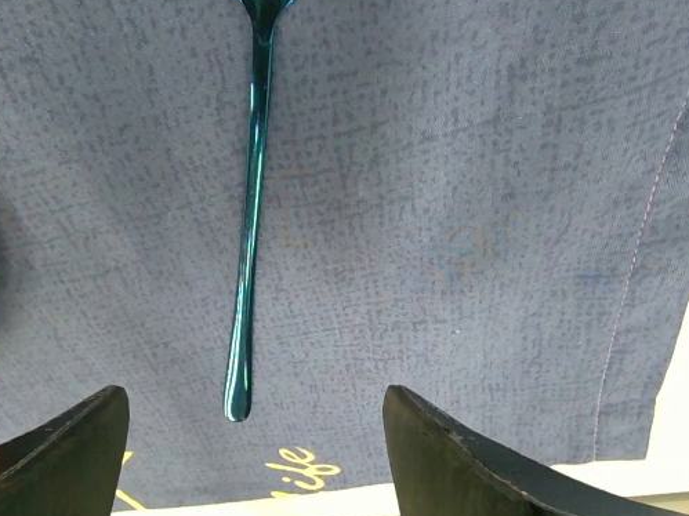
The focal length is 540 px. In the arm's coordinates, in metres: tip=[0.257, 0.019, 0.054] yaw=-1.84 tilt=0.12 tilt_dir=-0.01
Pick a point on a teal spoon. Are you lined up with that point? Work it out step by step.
Teal spoon: pixel (269, 7)
Going straight down, the gripper lands at: (259, 304)
Error right in the image ≈ 0.002 m
Error up in the image ≈ 0.088 m
Image right, in the arm's axes = (cos(yaw), sin(yaw)) = (cos(-1.84), sin(-1.84)) = (-0.266, -0.964)
Image up, in the arm's axes = (-sin(yaw), cos(yaw)) = (0.964, -0.266)
Move = error right · image right + error up · image up = 0.002 · (-0.266, -0.964) + 0.088 · (0.964, -0.266) = (0.084, -0.025) m
Goal = tip + move = (0.257, 0.019) + (0.084, -0.025) = (0.341, -0.006) m
Distance to move = √(0.084² + (-0.025)²) = 0.088 m
Lined up (within 0.02 m)? 0.088 ≥ 0.02, so no
